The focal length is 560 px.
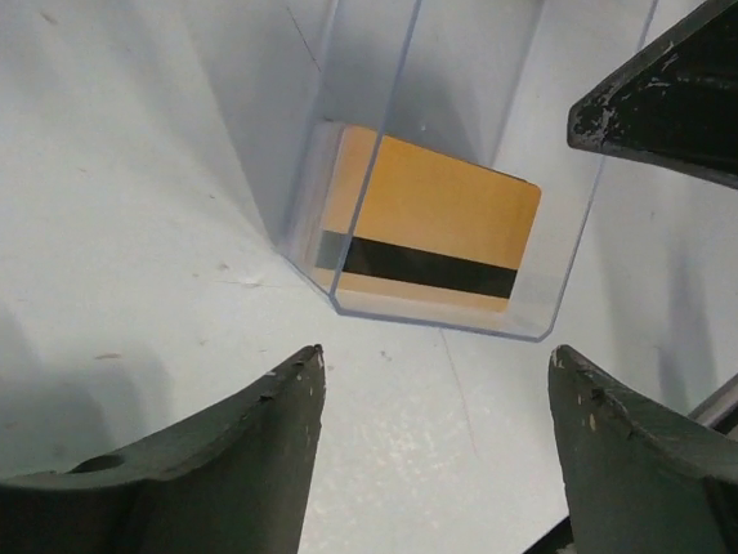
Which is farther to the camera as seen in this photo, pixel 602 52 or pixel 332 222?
pixel 602 52

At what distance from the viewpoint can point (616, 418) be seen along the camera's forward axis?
0.089 meters

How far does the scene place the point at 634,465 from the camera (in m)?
0.074

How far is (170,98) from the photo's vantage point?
19.3 cm

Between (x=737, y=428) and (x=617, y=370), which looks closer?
(x=617, y=370)

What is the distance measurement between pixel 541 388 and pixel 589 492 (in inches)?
8.64

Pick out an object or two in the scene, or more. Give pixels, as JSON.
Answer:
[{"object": "clear tray", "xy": [591, 173]}]

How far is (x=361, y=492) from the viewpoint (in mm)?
271

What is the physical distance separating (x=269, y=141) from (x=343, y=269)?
5.5 centimetres

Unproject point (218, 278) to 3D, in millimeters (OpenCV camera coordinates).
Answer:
(-55, 1, 215)

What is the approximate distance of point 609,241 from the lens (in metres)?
0.300

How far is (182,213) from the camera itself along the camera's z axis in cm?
20.4

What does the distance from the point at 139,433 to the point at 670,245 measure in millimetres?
303

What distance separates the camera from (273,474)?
10.2cm

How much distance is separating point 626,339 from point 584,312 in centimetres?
4.9

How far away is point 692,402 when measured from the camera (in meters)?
0.383

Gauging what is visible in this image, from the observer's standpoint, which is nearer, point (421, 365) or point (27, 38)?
point (27, 38)

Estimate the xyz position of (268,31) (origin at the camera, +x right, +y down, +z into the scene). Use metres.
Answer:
(-0.034, -0.085, 0.199)
